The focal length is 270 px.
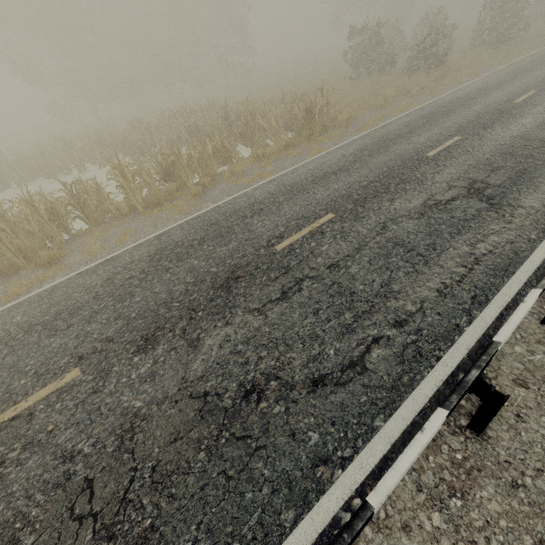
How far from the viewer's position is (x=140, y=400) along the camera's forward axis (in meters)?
3.76

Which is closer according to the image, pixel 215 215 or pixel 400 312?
pixel 400 312

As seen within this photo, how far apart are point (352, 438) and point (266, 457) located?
969mm

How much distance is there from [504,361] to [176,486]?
4219 mm

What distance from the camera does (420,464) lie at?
286cm

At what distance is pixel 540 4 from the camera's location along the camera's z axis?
26953 millimetres

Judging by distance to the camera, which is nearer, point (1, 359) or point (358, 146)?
point (1, 359)

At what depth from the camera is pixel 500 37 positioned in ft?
66.3

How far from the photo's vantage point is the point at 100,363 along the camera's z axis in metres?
4.38

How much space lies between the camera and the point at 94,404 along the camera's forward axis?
384 centimetres

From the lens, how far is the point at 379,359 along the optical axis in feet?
12.0

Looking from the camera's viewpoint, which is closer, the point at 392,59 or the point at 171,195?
the point at 171,195

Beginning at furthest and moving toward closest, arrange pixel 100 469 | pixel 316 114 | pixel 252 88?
pixel 252 88 → pixel 316 114 → pixel 100 469

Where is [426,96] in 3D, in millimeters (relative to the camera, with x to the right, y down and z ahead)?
(8232, -9418, 14594)

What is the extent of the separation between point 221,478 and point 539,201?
24.8 feet

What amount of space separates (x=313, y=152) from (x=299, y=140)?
211 centimetres

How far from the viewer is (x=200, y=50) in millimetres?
31172

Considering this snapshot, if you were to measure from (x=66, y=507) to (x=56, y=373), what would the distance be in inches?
82.9

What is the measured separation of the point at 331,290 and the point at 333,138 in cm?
978

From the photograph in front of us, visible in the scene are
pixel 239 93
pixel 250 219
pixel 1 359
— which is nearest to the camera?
pixel 1 359

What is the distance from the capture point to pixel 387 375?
11.5ft

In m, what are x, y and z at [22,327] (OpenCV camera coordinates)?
(-5.09, 1.12, 5.55)
